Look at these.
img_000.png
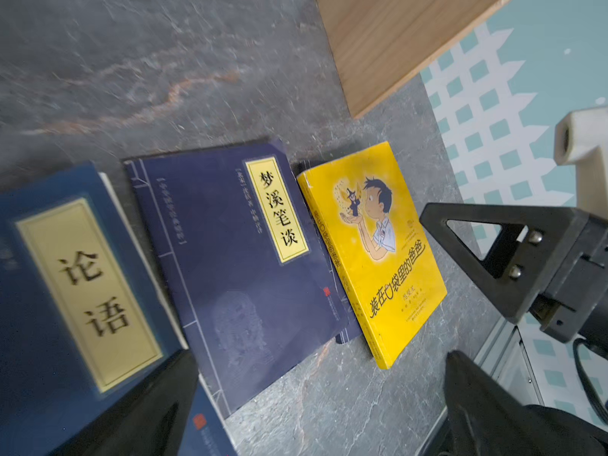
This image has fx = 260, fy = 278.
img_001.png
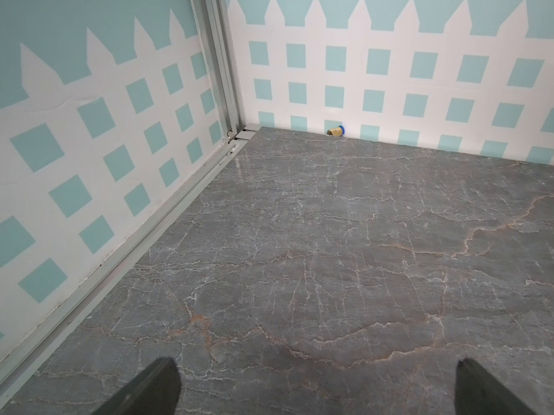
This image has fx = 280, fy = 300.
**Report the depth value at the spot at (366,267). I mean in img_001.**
240 millimetres.

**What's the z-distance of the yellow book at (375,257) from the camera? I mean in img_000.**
282 millimetres.

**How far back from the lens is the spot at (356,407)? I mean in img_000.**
259 millimetres.

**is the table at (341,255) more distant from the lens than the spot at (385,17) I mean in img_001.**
No.

